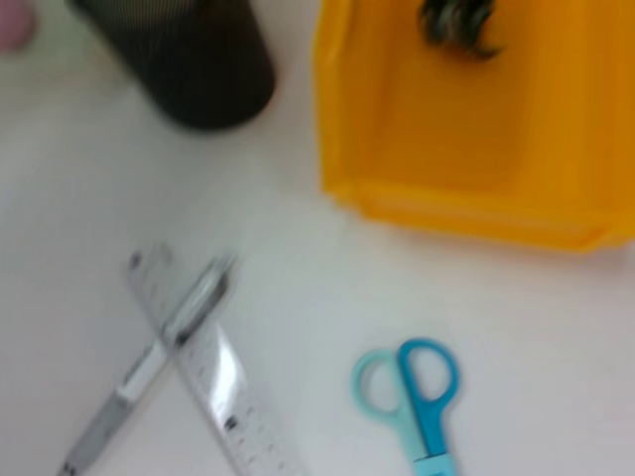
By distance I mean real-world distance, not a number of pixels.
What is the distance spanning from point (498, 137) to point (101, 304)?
0.23 meters

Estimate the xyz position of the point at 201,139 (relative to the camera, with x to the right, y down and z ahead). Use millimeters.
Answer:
(-73, -60, 359)

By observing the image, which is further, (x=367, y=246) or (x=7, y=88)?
(x=7, y=88)

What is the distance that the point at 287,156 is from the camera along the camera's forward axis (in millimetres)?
348

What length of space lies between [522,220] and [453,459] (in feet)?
0.38

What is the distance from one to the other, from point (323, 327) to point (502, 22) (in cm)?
20.8

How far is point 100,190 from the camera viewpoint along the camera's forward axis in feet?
1.16

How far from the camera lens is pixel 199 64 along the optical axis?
30.4cm

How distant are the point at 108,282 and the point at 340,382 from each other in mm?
140

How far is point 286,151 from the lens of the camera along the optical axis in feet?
1.15

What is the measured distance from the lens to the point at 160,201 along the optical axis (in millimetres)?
347

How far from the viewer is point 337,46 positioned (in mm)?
245

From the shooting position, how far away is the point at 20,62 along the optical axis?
39.5 centimetres

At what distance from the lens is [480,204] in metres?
0.26

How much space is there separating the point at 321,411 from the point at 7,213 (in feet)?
0.72

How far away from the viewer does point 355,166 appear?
0.28m

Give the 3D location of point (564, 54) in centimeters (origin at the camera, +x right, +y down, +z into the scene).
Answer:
(13.5, -10.4, 34.2)

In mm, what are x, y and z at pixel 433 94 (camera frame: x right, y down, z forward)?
(62, -83, 346)

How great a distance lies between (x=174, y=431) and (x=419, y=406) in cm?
12.1

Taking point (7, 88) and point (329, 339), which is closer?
point (329, 339)

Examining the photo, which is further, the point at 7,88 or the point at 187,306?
the point at 7,88
